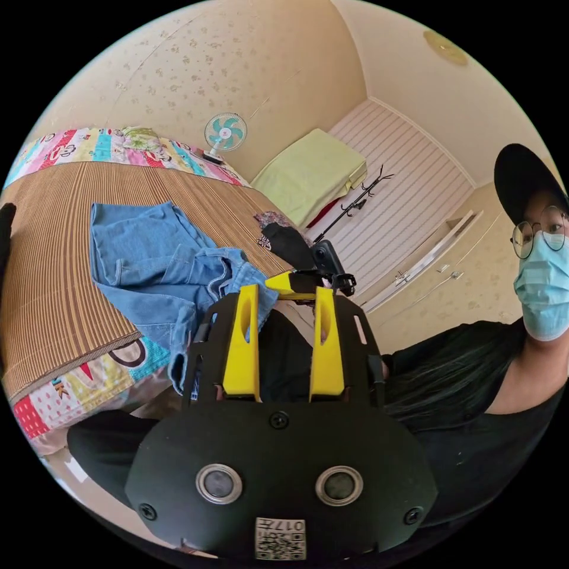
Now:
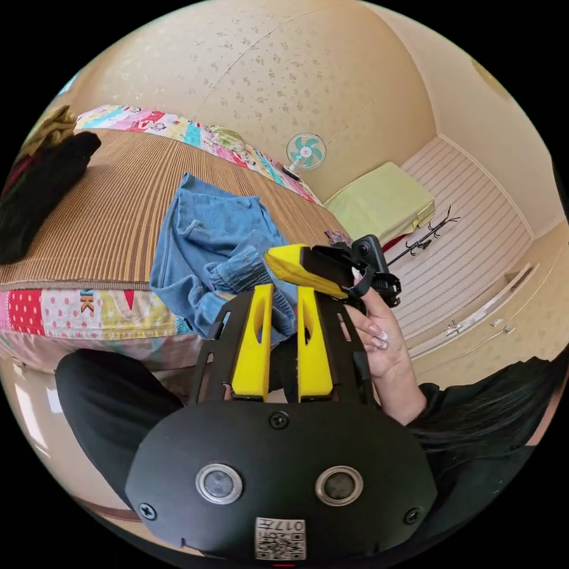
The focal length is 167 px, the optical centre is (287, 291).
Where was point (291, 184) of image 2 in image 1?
[213, 171]
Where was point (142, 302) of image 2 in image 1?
[97, 369]
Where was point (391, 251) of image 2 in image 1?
[327, 216]
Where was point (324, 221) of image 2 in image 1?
[252, 203]
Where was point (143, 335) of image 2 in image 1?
[111, 395]
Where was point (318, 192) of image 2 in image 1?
[244, 172]
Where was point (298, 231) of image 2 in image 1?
[222, 225]
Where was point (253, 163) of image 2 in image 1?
[169, 159]
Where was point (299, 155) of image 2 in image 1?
[219, 138]
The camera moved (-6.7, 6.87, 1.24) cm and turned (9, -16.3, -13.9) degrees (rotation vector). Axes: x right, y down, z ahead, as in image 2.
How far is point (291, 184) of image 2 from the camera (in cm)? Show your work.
Same point in image 1: (213, 171)
Lens distortion: too large to triangulate
Depth by eye ≈ 122.5 cm
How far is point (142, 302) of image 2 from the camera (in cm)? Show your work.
Same point in image 1: (97, 369)
Lens distortion: too large to triangulate
Depth by eye ≈ 21.4 cm
